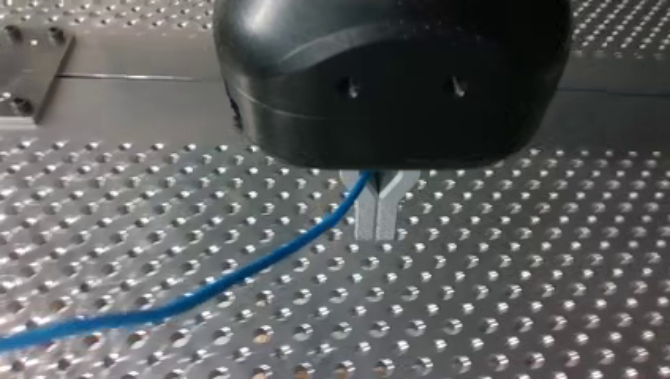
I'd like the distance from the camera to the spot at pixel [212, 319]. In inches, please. Roughly 9.6 inches.
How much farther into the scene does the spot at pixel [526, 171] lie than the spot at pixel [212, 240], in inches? Roughly 2.5 inches.
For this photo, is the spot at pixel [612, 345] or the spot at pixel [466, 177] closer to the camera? The spot at pixel [612, 345].
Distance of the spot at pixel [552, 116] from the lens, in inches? Roughly 14.8 inches.
